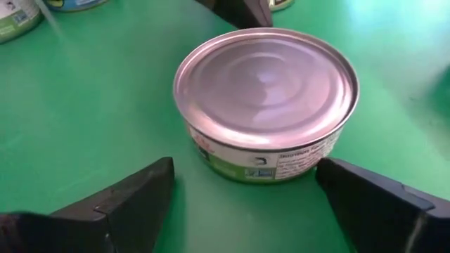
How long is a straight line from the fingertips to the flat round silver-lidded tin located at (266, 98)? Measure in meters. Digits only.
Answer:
0.034
